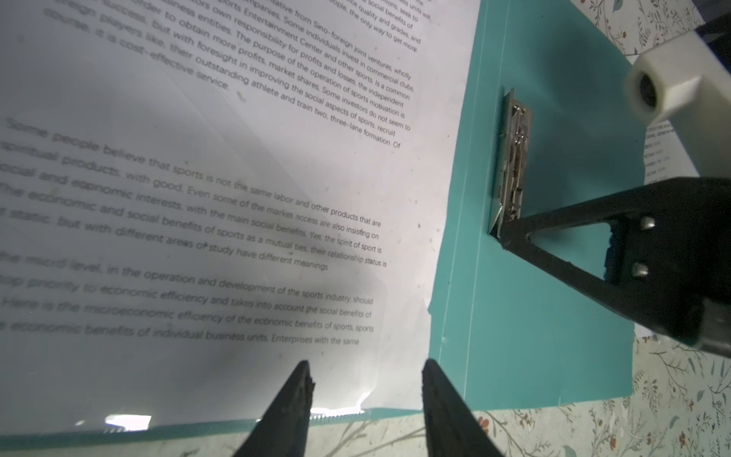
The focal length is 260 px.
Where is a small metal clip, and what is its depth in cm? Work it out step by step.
Pixel: (516, 115)
Opposite edges: (504, 220), (519, 101)
Size in pixels = sqrt((519 - 504)**2 + (220 - 101)**2) = 120 px
Actual size ~ 8.2 cm
Depth = focal length * actual size / size in pixels = 260 * 8.2 / 120 = 17.8 cm
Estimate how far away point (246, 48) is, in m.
0.109
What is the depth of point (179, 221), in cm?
9.8
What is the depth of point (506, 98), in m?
0.180
